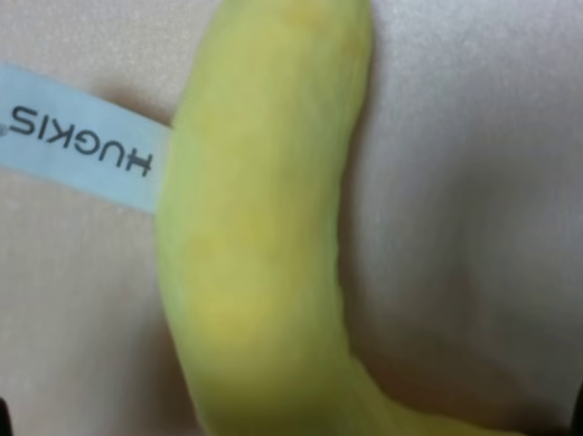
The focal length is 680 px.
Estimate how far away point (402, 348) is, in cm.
20.8
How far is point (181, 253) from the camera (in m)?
0.152
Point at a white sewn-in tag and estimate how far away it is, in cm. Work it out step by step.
Pixel: (46, 129)
Opposite edges: (62, 182), (89, 95)
Size in pixels = √((89 - 62)² + (182 - 95)²) = 91 px
Actual size ≈ 1.9 cm
Distance = focal length × actual size / size in pixels = 680 × 1.9 / 91 = 14.2 cm
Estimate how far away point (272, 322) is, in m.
0.151
